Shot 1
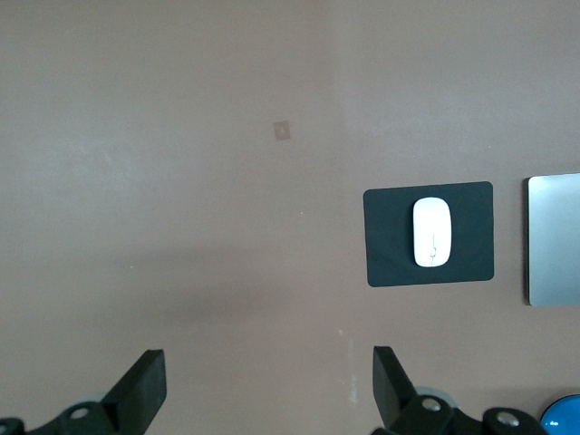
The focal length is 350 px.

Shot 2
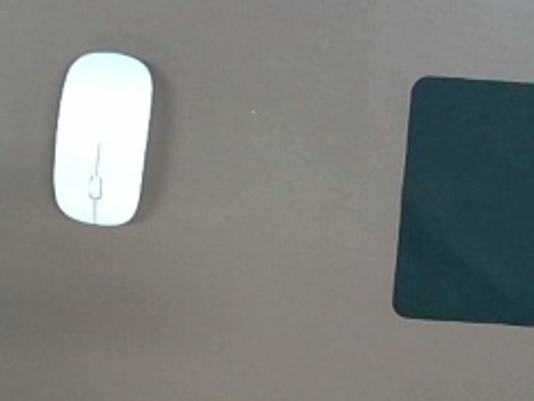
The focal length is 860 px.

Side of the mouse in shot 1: right.
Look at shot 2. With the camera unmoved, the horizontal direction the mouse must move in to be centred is right.
